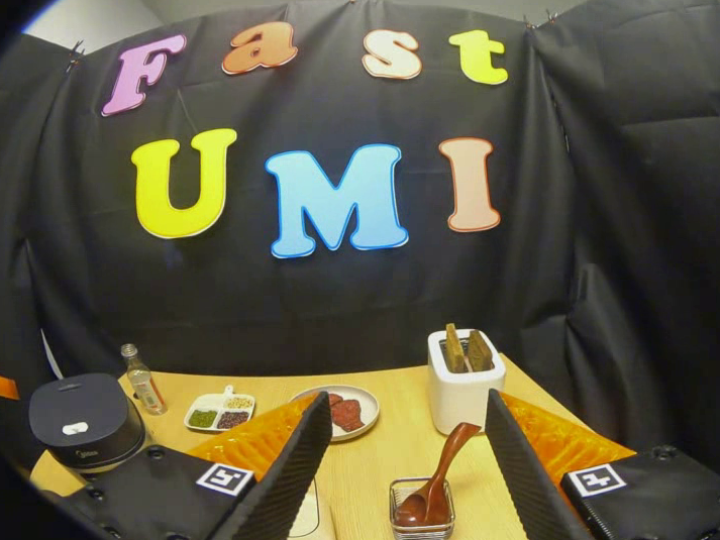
measured depth of the spot at pixel (469, 367): 0.545 m
the spot at pixel (577, 356) z-depth: 0.821 m
farther from viewpoint the spot at pixel (332, 40) vs the spot at pixel (674, 268): the spot at pixel (332, 40)
the spot at pixel (499, 152) depth estimate: 0.859 m
